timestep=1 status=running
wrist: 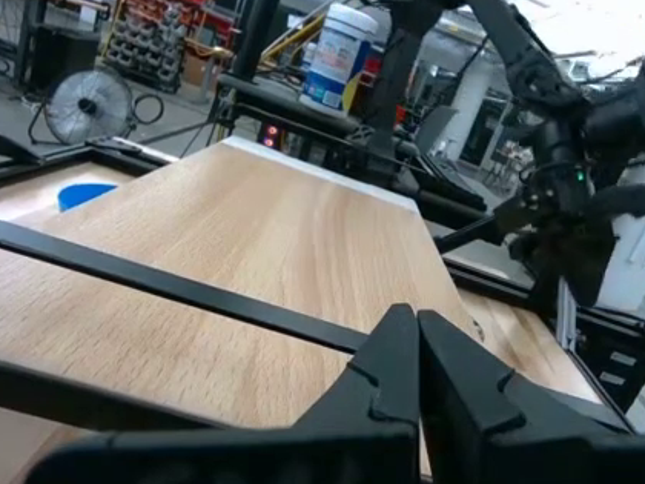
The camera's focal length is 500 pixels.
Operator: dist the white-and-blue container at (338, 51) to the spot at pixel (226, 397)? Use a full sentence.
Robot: The direct distance between the white-and-blue container at (338, 51) and the spot at pixel (226, 397) works out to 1.004 m.
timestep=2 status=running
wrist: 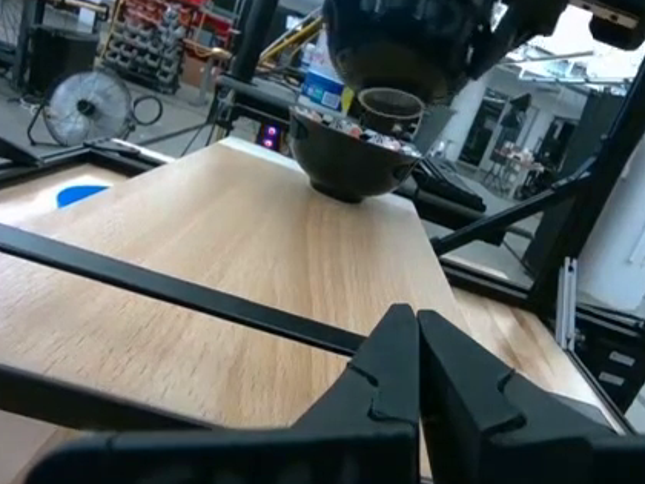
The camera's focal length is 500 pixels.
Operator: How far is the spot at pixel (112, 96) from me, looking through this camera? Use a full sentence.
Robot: From the viewpoint of this photo, the spot at pixel (112, 96) is 3.160 m away.
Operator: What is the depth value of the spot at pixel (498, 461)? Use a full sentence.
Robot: The camera depth at the spot at pixel (498, 461) is 0.056 m.
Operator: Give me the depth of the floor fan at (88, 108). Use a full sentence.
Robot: The floor fan at (88, 108) lies at roughly 3.089 m from the camera.
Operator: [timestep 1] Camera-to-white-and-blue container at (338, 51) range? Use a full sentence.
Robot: Along the camera's viewing axis, the white-and-blue container at (338, 51) is 1.046 m out.
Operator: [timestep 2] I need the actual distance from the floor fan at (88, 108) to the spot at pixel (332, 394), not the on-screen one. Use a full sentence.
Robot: distance from the floor fan at (88, 108) to the spot at pixel (332, 394) is roughly 3.417 m
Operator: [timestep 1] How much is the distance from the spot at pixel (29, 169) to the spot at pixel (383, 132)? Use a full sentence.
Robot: The estimated distance from the spot at pixel (383, 132) to the spot at pixel (29, 169) is 0.463 m.
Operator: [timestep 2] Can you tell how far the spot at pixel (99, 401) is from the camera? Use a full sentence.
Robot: The camera depth at the spot at pixel (99, 401) is 0.135 m.
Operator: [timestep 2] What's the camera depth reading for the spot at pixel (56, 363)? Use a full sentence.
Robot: From the lens, the spot at pixel (56, 363) is about 0.139 m away.
